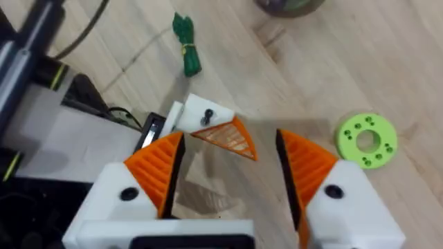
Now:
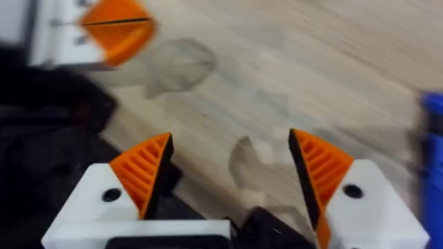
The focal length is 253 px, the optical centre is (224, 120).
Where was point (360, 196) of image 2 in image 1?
on the gripper
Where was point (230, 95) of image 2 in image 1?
[246, 203]
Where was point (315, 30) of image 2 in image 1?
hidden
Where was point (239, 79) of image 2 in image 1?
[260, 195]
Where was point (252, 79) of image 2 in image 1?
[271, 200]
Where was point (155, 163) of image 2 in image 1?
on the gripper
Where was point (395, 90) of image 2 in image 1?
out of view
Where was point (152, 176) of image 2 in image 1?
on the gripper
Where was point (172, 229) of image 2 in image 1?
on the gripper
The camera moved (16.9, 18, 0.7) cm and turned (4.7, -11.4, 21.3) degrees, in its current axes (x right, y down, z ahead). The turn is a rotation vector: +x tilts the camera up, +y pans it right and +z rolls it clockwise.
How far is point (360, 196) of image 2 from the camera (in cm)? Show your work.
Match in image 1: it moves with the camera, so can't triangulate
Depth by eye ≈ 11.3 cm
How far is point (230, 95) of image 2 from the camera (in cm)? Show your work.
Match in image 1: (246, 203)
Lens distortion: small
With the camera's turn undone = (246, 203) rotated by (-4.7, 11.4, -21.3) degrees = (334, 206)
Parallax in y = 206 - 95 = 111 px
Pixels from centre = 206 - 120 = 86 px
Depth = (focal length · move down - pixels from centre · move ahead) / parallax = (253 · 18 - 86 · 0.7) / 111 = (4554 - 60.2) / 111 = 4493.8 / 111 = 40.5 cm
